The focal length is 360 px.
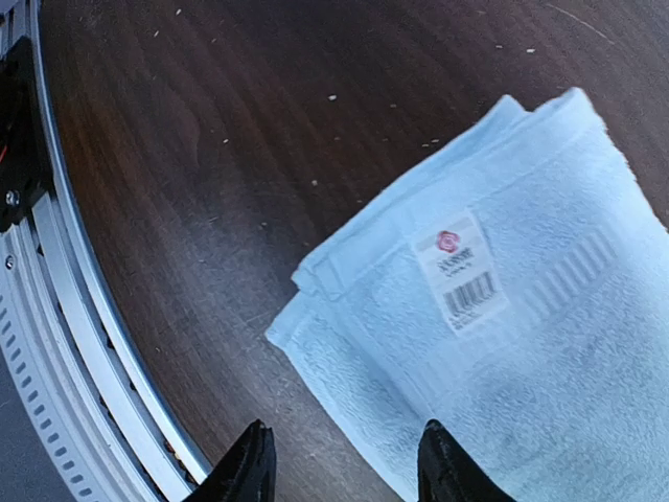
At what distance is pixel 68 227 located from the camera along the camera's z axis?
0.606ft

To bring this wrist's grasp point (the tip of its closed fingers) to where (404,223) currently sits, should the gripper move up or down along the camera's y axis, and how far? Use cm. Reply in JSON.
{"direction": "up", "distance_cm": 6.6}

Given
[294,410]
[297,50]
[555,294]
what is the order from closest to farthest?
[555,294] → [294,410] → [297,50]

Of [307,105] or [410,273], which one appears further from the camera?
[307,105]

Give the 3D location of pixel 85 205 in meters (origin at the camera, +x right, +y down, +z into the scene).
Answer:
(-0.163, -0.028, 0.185)

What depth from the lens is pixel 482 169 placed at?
14.8cm

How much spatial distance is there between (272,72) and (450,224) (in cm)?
12.9

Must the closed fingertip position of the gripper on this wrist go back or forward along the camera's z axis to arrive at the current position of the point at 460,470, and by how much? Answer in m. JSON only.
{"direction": "back", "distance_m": 0.028}

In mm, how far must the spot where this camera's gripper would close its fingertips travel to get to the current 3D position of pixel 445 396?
68

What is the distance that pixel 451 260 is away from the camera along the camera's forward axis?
145 millimetres

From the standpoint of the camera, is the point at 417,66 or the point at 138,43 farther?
the point at 138,43

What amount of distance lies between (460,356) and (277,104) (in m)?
0.16

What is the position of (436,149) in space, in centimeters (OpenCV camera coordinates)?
(4.9, -5.0, 17.0)

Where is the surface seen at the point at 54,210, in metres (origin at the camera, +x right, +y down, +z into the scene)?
(-0.195, -0.026, 0.188)

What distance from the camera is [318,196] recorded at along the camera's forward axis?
0.17 metres

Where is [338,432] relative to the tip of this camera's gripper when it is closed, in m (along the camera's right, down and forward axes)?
(-0.002, 0.036, 0.067)

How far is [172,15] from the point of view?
7.71 inches

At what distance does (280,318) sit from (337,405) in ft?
0.16

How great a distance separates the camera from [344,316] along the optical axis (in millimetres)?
157

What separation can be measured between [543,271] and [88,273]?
0.25 m

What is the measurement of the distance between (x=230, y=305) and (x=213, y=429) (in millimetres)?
69

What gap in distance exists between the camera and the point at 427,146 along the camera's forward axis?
0.17 m

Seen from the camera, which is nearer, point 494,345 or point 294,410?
point 494,345

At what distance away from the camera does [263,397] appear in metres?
0.16

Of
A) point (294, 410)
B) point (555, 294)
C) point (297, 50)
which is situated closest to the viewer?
point (555, 294)

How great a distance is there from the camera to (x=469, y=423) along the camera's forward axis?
13.8cm

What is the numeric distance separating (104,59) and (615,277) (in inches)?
13.88
